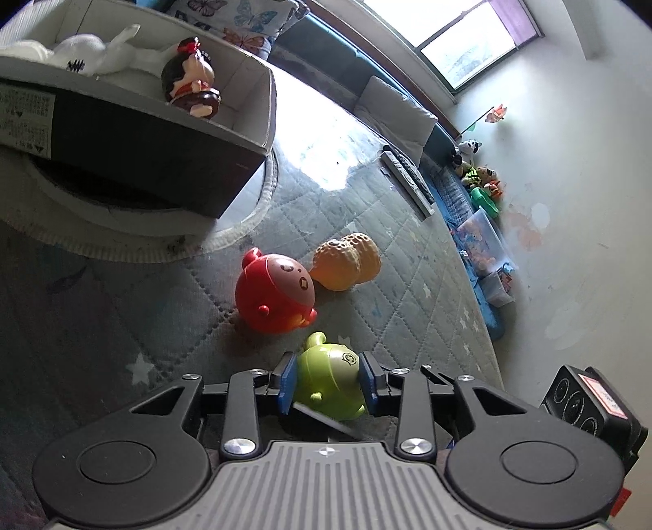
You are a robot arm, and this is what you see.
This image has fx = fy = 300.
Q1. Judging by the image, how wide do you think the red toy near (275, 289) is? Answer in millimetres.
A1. Roughly 47 millimetres.

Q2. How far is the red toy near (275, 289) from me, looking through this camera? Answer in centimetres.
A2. Roughly 16.4 centimetres from the viewpoint.

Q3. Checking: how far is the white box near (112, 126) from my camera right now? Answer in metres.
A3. That's 0.123 metres.

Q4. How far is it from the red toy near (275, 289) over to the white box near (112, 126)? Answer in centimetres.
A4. 14.0 centimetres

